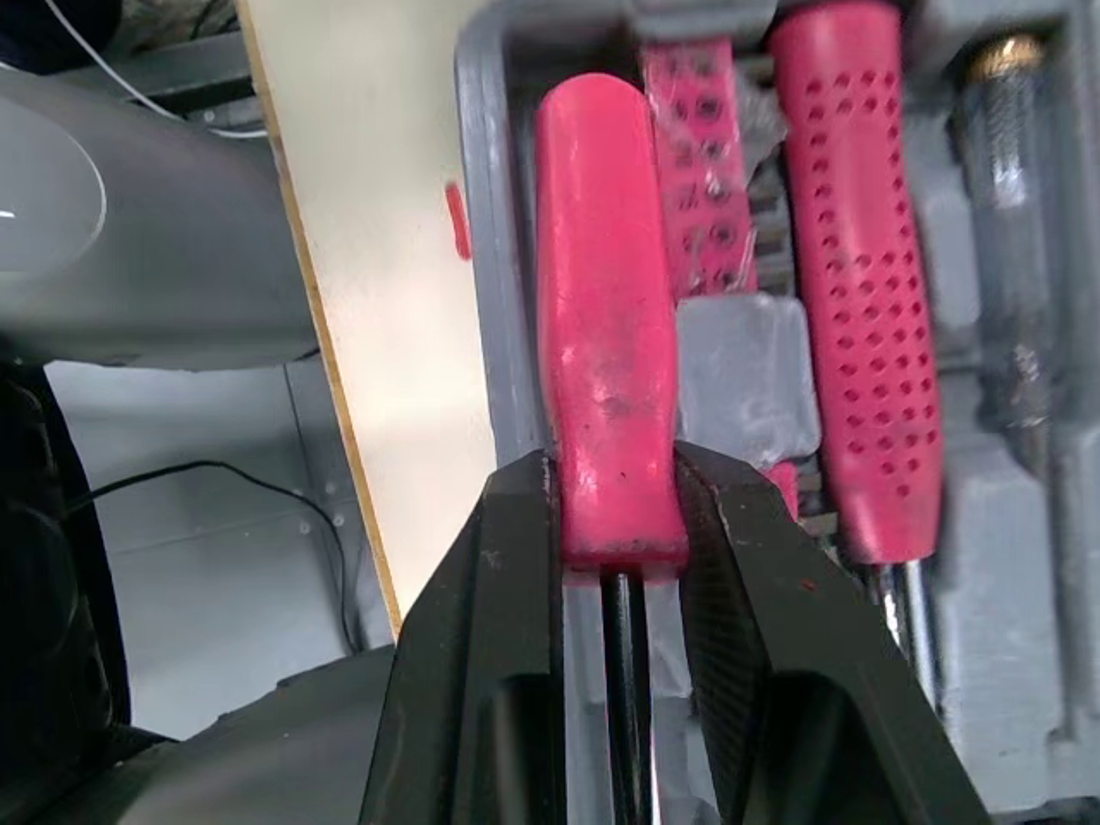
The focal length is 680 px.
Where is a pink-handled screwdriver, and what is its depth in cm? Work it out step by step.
Pixel: (602, 344)
Edges: (559, 452), (672, 445)
Apparent size = sqrt((672 - 559)^2 + (452 - 445)^2) = 113 px
Real size: about 1.5 cm
Depth = focal length * real size / apparent size = 680 * 1.5 / 113 = 9.0 cm
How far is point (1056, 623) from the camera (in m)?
0.126
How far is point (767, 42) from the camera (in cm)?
12.3
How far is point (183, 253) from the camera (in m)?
0.231
